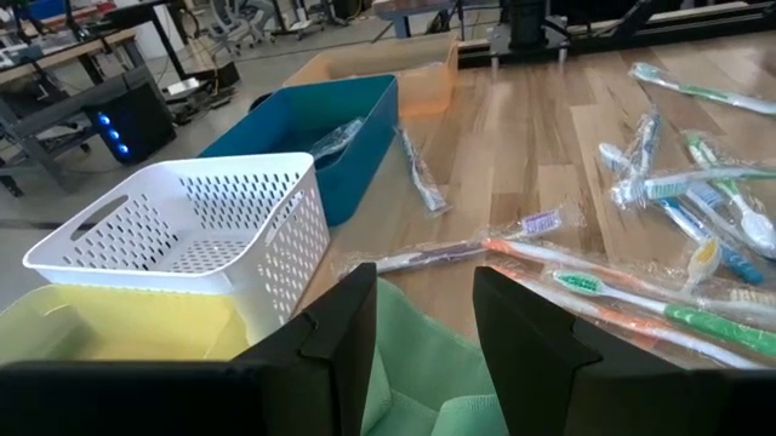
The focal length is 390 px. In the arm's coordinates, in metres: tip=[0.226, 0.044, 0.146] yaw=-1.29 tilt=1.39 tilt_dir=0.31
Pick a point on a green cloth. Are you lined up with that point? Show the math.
Green cloth: pixel (432, 399)
Going straight down, the gripper lands: below the image
Offset right in the image: about -0.010 m
Offset up in the image: about 0.061 m
Image right, in the arm's axes = (cos(yaw), sin(yaw)) = (cos(-1.29), sin(-1.29)) = (0.277, -0.961)
Image up, in the arm's axes = (-sin(yaw), cos(yaw)) = (0.961, 0.277)
Move = offset right * image right + offset up * image up = -0.010 * (0.277, -0.961) + 0.061 * (0.961, 0.277) = (0.056, 0.027) m
Goal = tip + move = (0.226, 0.044) + (0.056, 0.027) = (0.282, 0.071) m
Distance to move = sqrt(0.056^2 + 0.027^2) = 0.062 m
Lined up (within 0.02 m)? 0.062 >= 0.02, so no
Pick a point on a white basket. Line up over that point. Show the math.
White basket: pixel (211, 228)
Going straight down, the gripper lands: below the image
Offset right in the image: about -0.222 m
Offset up in the image: about 0.268 m
Image right, in the arm's axes = (cos(yaw), sin(yaw)) = (cos(-1.29), sin(-1.29)) = (0.277, -0.961)
Image up, in the arm's axes = (-sin(yaw), cos(yaw)) = (0.961, 0.277)
Move = offset right * image right + offset up * image up = -0.222 * (0.277, -0.961) + 0.268 * (0.961, 0.277) = (0.196, 0.288) m
Goal = tip + move = (0.226, 0.044) + (0.196, 0.288) = (0.422, 0.332) m
Distance to move = sqrt(0.196^2 + 0.288^2) = 0.348 m
Lined up before moving (within 0.02 m)? 0.348 >= 0.02, so no
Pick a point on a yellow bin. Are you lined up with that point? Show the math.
Yellow bin: pixel (68, 322)
Going straight down, the gripper lands: below the image
Offset right in the image: about -0.273 m
Offset up in the image: about 0.128 m
Image right, in the arm's axes = (cos(yaw), sin(yaw)) = (cos(-1.29), sin(-1.29)) = (0.277, -0.961)
Image up, in the arm's axes = (-sin(yaw), cos(yaw)) = (0.961, 0.277)
Move = offset right * image right + offset up * image up = -0.273 * (0.277, -0.961) + 0.128 * (0.961, 0.277) = (0.047, 0.298) m
Goal = tip + move = (0.226, 0.044) + (0.047, 0.298) = (0.273, 0.342) m
Distance to move = sqrt(0.047^2 + 0.298^2) = 0.302 m
Lined up (within 0.02 m)? 0.302 >= 0.02, so no
